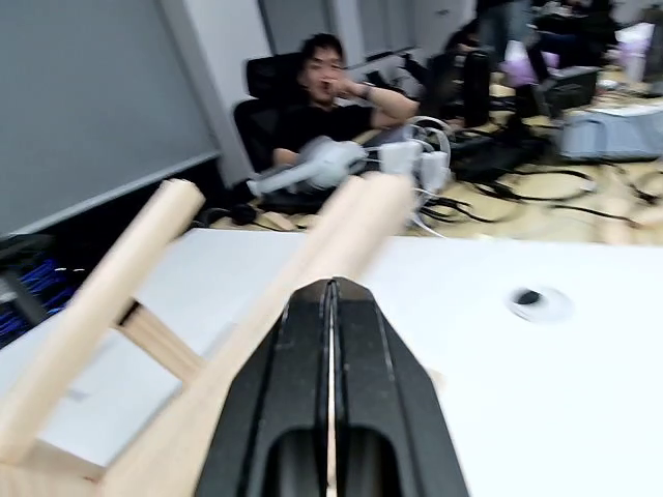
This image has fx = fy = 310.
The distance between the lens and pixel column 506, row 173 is 62.4 cm.
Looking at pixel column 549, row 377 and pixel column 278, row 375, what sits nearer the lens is pixel column 278, row 375.
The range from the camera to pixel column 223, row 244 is 66.8 cm.
